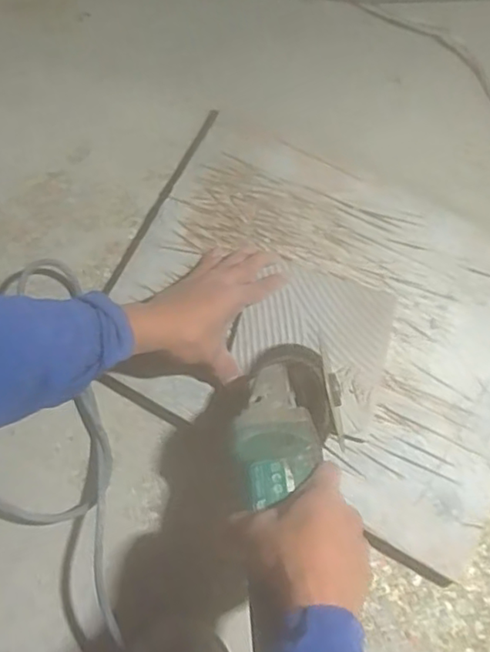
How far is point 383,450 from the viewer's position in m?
0.595

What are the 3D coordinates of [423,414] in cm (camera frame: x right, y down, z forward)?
(17.2, 8.4, 60.7)

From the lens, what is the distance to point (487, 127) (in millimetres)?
705

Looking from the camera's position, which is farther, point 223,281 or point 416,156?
point 416,156

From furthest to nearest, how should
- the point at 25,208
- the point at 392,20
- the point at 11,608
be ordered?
1. the point at 392,20
2. the point at 25,208
3. the point at 11,608

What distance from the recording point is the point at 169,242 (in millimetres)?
618

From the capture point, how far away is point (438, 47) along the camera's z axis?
71.9cm

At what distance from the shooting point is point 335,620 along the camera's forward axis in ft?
1.196

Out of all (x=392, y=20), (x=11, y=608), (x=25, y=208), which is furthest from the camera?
(x=392, y=20)

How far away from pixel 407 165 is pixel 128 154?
317 millimetres

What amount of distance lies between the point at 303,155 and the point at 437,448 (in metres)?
0.332

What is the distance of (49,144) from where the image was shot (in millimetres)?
668

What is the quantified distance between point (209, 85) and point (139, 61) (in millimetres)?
97

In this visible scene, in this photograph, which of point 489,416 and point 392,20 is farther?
point 392,20

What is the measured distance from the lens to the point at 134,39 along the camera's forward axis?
704 mm

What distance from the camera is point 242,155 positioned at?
0.647 metres

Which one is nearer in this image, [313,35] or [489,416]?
[489,416]

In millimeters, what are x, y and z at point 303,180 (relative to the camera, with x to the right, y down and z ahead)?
(63, -162, 647)

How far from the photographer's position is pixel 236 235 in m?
0.634

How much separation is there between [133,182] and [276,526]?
407mm

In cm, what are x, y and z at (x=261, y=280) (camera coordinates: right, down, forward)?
(1.5, -4.7, 59.3)

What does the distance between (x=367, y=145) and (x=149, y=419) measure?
384 mm

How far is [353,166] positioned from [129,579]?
0.487m
